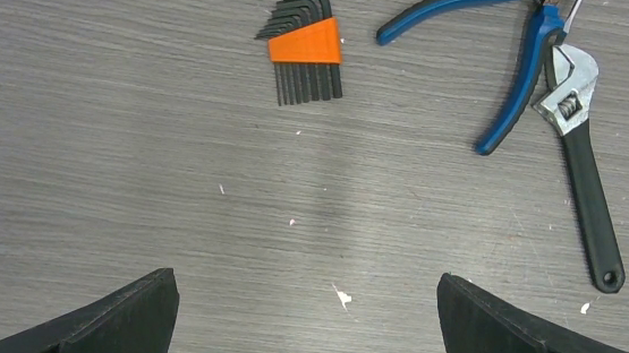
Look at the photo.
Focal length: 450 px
Q1. Tell me which way, left or right, the TCP should go for the blue-handled pliers seen at x=535, y=56.
A1. Right

Q2. Give me the side offset to the black-handled adjustable wrench seen at x=587, y=192, measured from the fingertips. (Unit: cm)
A2. 20.7 cm to the right

Q3. What's the camera's distance to the blue-handled pliers seen at x=535, y=56? (Unit: cm)
A3. Approximately 30.9 cm

Q4. gripper pushed 30 cm where it points... still short of the black-handled adjustable wrench seen at x=587, y=192?
A4. Nope

